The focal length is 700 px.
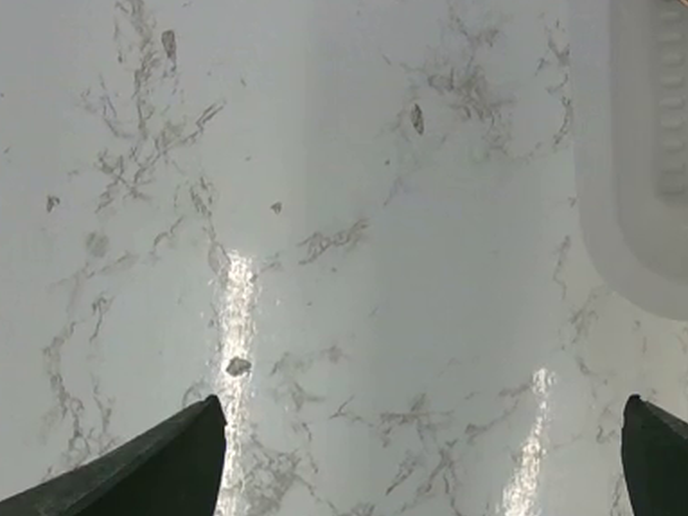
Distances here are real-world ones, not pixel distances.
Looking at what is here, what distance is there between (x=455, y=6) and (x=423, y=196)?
0.294 feet

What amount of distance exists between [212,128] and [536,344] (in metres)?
0.190

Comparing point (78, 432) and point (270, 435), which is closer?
point (270, 435)

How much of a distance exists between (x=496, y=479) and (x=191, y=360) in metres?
0.165

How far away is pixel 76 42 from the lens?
0.378 metres

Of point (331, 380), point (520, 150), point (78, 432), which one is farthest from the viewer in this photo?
point (78, 432)

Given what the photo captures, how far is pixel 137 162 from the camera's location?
1.219ft

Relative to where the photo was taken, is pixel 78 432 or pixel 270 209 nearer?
pixel 270 209

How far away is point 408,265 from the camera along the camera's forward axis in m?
0.341

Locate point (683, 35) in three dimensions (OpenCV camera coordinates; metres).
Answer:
(0.154, -0.102, 0.311)

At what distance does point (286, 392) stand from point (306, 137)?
12.6 cm

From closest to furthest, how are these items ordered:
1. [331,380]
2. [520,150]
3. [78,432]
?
[520,150], [331,380], [78,432]

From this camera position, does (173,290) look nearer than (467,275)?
No

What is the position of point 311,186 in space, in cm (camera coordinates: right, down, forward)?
(-1.5, -3.4, 35.2)

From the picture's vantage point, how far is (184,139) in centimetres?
36.6

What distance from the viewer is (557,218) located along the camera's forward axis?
32.5 cm

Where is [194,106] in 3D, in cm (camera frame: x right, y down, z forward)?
(-7.2, -7.3, 36.4)

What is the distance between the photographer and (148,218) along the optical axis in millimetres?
371

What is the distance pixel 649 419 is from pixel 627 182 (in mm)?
126

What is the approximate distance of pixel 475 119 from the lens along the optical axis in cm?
33.4

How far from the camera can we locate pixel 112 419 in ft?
1.237

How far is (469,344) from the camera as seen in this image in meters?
0.335

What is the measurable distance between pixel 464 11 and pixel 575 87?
126 millimetres
